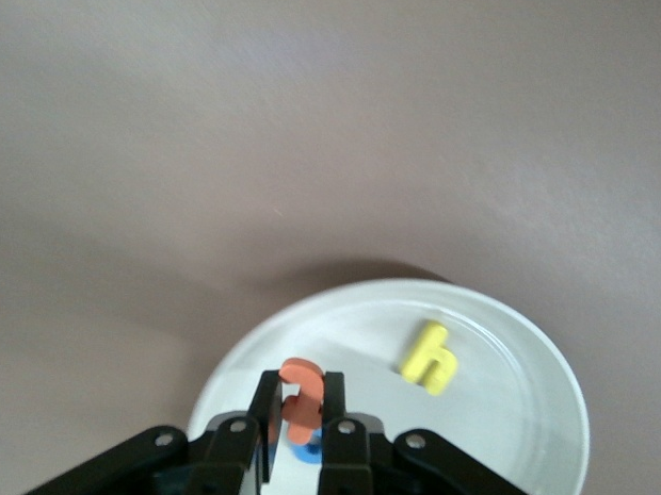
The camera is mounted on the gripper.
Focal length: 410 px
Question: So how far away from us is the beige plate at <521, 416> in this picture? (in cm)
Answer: 22 cm

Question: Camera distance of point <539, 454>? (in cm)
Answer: 22 cm

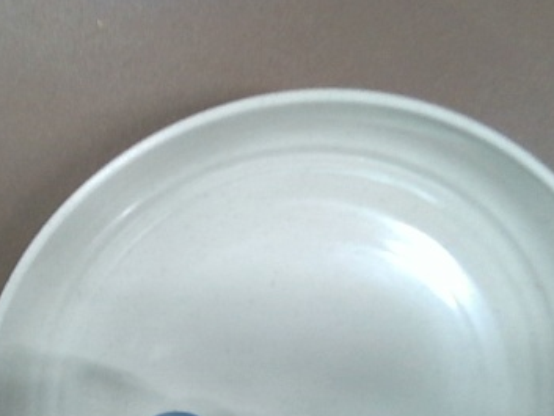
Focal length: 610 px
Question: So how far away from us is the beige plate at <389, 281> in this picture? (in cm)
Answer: 19 cm

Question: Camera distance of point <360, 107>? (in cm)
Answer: 17 cm

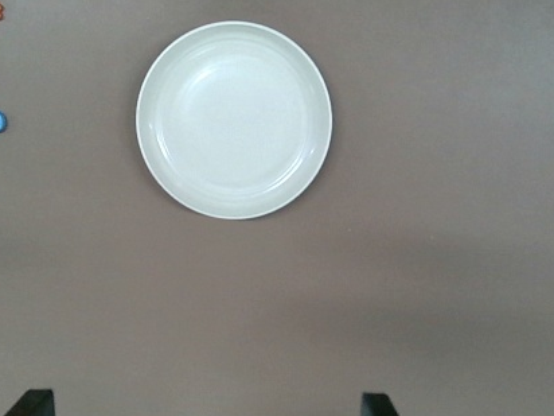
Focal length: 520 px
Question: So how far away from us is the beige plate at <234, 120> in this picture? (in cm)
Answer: 55 cm

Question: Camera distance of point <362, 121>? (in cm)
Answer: 56 cm

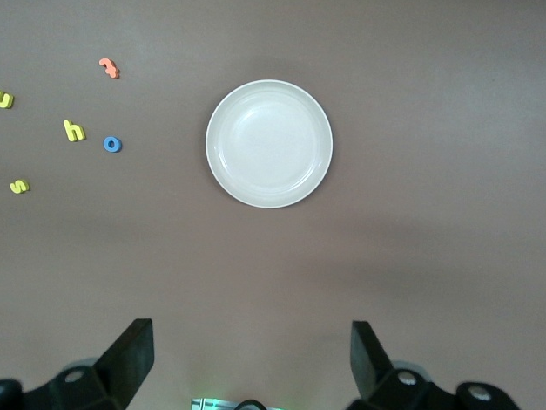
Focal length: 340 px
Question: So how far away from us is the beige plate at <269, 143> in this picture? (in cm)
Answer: 55 cm

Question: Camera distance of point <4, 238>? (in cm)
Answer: 60 cm

